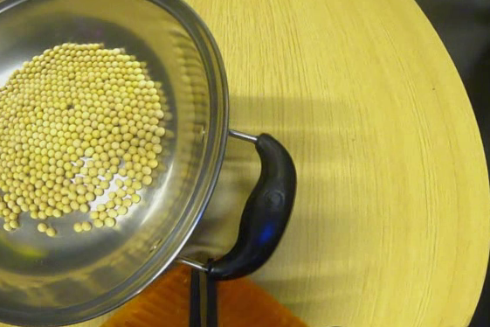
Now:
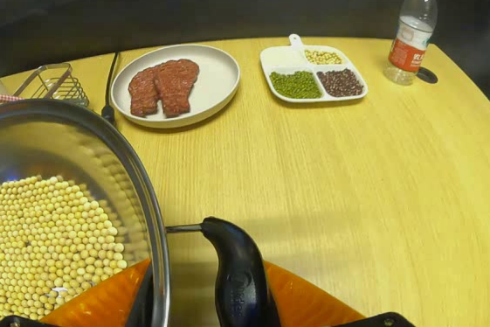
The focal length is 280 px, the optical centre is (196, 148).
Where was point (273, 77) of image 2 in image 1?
out of view
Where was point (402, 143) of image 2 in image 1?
[222, 10]
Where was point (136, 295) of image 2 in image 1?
on the gripper
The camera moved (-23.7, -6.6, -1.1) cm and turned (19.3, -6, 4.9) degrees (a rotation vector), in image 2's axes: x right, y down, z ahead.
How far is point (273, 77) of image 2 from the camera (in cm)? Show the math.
Match in image 1: out of view, so can't triangulate
Depth by eye: about 42.1 cm
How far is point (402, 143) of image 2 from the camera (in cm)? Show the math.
Match in image 1: (222, 10)
Lens distortion: too large to triangulate
Depth by eye: about 31.2 cm
